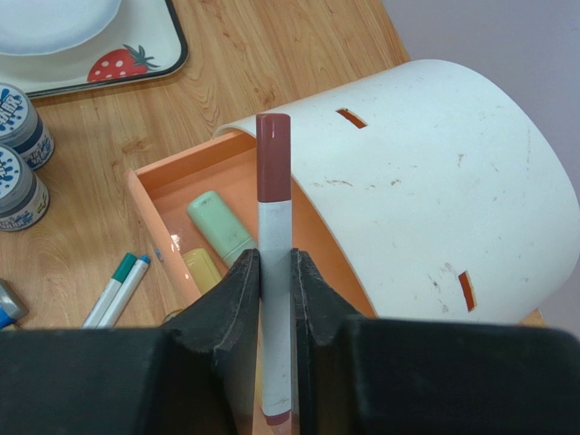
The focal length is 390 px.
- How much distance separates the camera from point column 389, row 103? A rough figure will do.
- 232 mm.
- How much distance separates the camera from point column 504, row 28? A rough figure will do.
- 454 mm.
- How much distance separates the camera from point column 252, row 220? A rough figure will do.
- 252 mm.
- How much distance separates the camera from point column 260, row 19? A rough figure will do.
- 554 mm.
